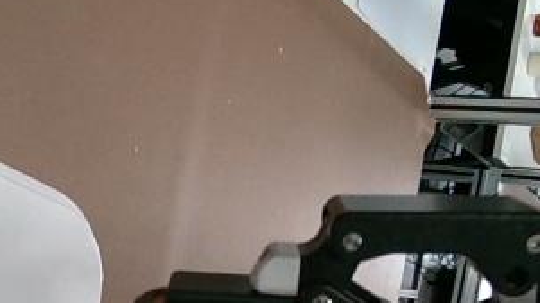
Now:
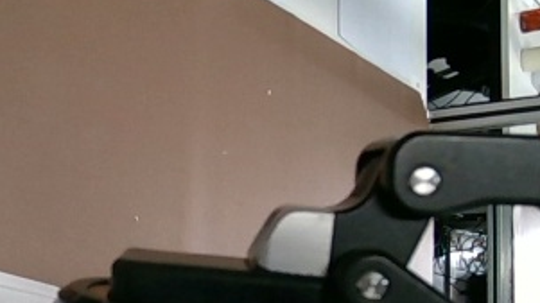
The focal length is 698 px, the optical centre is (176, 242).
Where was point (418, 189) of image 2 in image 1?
moved
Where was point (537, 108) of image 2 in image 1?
[534, 110]
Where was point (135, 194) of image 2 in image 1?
[138, 126]
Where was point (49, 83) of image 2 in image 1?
[72, 2]
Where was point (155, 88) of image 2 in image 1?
[172, 26]
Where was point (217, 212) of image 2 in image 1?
[213, 158]
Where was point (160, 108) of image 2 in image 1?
[174, 46]
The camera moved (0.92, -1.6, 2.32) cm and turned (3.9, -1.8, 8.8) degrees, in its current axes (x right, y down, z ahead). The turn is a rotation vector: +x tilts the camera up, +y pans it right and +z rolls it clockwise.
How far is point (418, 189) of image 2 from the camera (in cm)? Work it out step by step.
Same point in image 1: it moved, so can't triangulate
Depth by eye ≈ 14.2 cm
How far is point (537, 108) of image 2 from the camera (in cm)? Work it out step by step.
Same point in image 1: (534, 110)
Lens distortion: small
Corrected for the turn = (534, 110) rotated by (-3.9, 1.8, -8.8) degrees = (536, 102)
Parallax in y = 102 − 108 = -6 px, too small to triangulate
Depth by eye ≈ 121.0 cm
